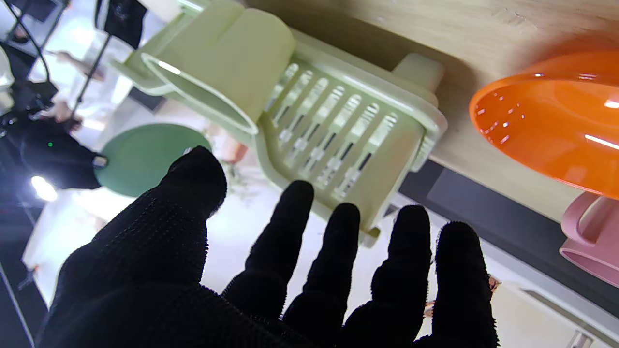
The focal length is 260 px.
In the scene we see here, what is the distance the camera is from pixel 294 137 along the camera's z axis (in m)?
0.273

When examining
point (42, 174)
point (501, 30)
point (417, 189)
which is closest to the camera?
point (501, 30)

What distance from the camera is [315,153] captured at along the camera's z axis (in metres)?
0.266

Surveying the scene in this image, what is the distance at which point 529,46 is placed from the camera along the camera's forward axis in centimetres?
18.7

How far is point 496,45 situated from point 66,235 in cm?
137.2

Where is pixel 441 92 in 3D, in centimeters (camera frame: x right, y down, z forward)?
(16.6, -10.1, 31.0)

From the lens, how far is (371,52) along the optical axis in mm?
321

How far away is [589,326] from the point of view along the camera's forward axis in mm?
456

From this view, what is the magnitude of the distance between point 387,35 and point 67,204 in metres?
1.286

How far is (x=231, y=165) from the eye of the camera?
0.874 m

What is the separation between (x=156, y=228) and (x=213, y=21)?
246 millimetres

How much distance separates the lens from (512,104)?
207 mm

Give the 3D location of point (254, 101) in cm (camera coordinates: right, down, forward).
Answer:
(-4.3, -7.2, 24.8)

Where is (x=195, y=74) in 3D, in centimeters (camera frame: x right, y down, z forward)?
(-9.1, -9.0, 22.9)

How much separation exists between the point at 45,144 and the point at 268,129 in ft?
1.137

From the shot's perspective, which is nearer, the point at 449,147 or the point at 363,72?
the point at 363,72

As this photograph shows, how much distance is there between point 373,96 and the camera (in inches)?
10.27

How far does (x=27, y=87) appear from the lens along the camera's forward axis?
0.352 metres

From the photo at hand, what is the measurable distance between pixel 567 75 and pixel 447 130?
10.32 inches

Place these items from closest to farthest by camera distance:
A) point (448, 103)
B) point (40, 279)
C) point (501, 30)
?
point (501, 30)
point (448, 103)
point (40, 279)

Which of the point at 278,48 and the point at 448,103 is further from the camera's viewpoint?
the point at 448,103

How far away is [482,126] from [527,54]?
0.058 meters

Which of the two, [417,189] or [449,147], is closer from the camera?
[449,147]
